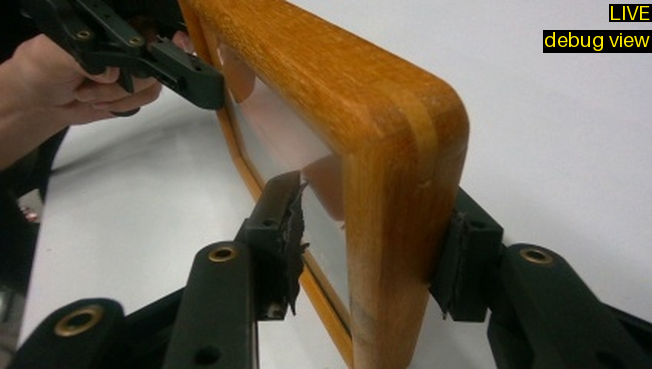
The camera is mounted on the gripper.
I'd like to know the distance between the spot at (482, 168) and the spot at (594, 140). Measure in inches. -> About 2.3 inches.
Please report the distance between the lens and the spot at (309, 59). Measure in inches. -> About 2.9 inches.
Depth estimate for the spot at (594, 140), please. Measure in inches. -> About 6.8 inches.
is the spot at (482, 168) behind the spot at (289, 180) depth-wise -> Yes.
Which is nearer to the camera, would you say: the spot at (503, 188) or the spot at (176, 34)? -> The spot at (503, 188).
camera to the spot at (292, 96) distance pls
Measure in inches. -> About 2.8 inches.
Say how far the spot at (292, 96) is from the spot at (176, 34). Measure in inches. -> About 7.7 inches.
